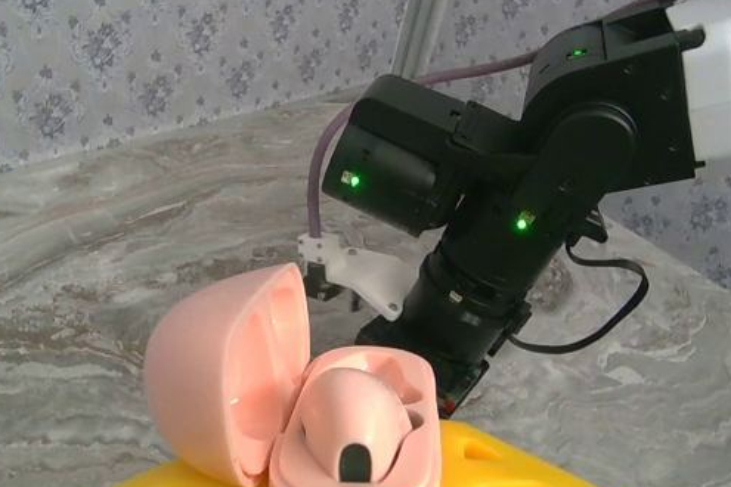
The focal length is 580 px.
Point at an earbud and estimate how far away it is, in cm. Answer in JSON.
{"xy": [355, 419], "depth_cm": 6.6}
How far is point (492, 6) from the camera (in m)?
0.81
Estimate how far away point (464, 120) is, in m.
0.29
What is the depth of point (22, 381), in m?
0.39
